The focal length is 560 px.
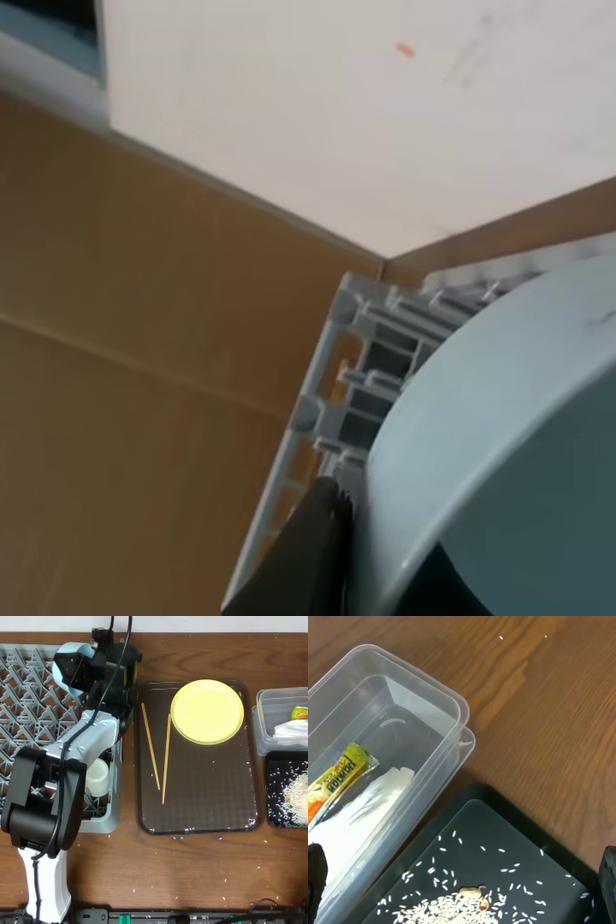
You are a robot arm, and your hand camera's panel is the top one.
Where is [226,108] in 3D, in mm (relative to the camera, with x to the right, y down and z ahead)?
(-66, -165, 466)

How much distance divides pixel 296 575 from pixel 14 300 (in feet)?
1.89

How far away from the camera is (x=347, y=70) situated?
0.36 metres

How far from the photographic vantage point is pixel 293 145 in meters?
0.48

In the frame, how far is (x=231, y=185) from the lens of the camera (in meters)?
0.62

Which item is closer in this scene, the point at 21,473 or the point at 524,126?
the point at 524,126

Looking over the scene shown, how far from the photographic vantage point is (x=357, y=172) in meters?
0.48

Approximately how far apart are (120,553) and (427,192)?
0.47m

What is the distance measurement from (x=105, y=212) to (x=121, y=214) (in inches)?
0.65

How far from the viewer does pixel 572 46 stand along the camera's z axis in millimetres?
265

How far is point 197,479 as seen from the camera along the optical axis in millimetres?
600

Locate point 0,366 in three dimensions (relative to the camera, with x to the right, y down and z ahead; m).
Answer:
(-0.294, 0.057, 0.555)

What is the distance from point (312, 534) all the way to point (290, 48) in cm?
35.0

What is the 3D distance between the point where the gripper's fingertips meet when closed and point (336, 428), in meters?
0.36

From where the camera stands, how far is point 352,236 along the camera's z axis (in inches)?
25.10

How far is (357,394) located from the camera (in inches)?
17.93

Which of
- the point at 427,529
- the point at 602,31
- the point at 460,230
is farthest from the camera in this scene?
the point at 460,230

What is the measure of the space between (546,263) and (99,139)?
46.6cm

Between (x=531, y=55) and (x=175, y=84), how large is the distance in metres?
0.29

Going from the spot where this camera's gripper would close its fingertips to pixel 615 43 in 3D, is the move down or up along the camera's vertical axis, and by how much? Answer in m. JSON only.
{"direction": "up", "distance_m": 0.160}

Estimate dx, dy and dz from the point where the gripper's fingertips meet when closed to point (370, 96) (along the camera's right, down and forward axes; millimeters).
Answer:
(37, -176, 278)

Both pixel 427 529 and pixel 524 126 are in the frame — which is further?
pixel 524 126

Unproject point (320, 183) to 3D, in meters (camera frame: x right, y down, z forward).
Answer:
(0.014, -0.120, 0.539)

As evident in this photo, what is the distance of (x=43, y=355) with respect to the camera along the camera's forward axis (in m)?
0.56

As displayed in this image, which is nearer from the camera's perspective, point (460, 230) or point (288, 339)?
point (460, 230)

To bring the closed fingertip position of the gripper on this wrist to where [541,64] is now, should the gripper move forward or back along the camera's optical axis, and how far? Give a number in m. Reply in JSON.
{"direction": "forward", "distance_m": 0.189}

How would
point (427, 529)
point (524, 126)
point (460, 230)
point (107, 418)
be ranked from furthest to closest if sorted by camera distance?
1. point (107, 418)
2. point (460, 230)
3. point (524, 126)
4. point (427, 529)
